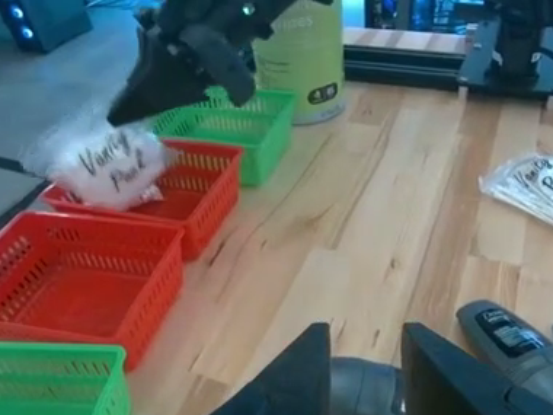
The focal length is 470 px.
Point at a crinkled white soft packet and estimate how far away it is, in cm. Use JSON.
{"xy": [104, 160], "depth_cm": 41.4}
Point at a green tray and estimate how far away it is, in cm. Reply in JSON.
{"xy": [230, 130], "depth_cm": 55.4}
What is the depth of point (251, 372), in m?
0.34
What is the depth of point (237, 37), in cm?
36.8
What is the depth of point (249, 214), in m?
0.46
